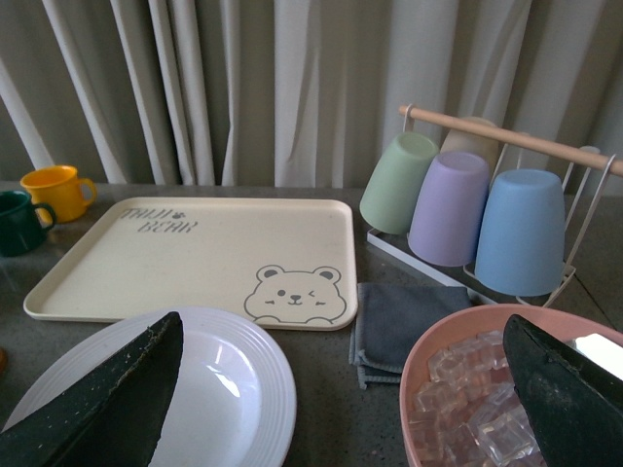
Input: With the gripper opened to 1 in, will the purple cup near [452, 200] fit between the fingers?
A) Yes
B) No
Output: B) No
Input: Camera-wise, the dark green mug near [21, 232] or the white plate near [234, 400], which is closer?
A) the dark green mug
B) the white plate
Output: B) the white plate
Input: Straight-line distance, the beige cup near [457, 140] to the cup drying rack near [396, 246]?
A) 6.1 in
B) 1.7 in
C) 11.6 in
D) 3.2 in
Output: A) 6.1 in
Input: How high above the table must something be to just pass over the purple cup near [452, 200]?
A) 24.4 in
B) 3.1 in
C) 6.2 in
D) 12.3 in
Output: C) 6.2 in
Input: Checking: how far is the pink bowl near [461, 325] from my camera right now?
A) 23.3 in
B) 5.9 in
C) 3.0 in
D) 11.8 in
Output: D) 11.8 in
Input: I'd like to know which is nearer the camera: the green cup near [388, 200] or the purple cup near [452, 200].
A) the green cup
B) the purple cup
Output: B) the purple cup
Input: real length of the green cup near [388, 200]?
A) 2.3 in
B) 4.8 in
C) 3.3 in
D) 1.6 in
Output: B) 4.8 in
